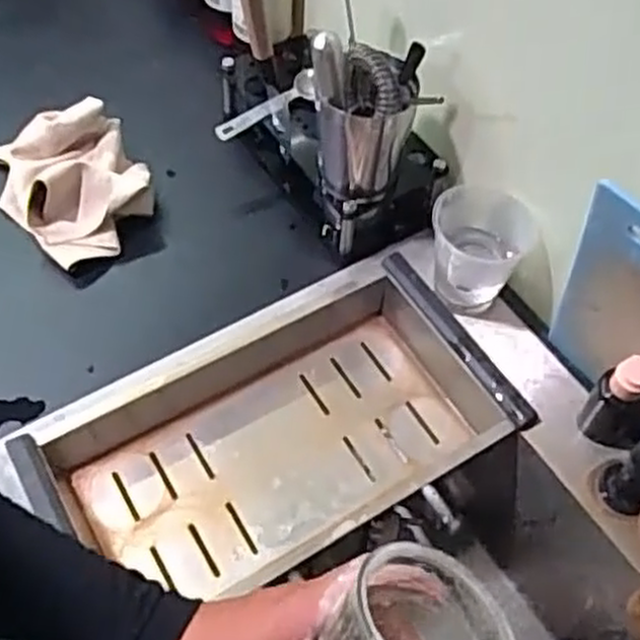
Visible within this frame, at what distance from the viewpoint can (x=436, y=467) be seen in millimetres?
648

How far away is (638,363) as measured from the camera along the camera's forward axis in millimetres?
593

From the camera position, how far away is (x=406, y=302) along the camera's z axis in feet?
2.455

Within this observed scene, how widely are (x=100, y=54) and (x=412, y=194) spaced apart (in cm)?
43.0

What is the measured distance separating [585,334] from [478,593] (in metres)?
0.299

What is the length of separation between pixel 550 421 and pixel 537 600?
20.1 cm

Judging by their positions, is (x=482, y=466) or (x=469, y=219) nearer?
(x=469, y=219)

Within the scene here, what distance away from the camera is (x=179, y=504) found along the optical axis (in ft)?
2.216

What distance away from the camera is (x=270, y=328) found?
28.50 inches

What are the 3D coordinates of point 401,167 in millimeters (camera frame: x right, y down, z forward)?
(79, -148, 771)

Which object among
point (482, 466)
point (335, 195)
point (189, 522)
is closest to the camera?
point (189, 522)

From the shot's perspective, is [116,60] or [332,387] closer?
[332,387]

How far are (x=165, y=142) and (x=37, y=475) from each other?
374 millimetres

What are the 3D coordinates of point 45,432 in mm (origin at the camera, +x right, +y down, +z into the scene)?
(-218, 89, 643)

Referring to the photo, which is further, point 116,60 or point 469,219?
point 116,60

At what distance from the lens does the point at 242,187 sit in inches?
32.03

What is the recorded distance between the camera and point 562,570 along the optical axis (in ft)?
2.353

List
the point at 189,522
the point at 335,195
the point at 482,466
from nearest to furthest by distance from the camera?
the point at 189,522
the point at 335,195
the point at 482,466

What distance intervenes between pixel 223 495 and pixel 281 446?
0.067 metres

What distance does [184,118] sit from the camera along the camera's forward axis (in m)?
0.848

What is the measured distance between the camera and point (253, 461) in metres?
0.702

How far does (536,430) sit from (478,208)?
201 millimetres

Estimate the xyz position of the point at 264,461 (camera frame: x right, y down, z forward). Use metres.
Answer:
(-0.048, 0.124, 0.702)
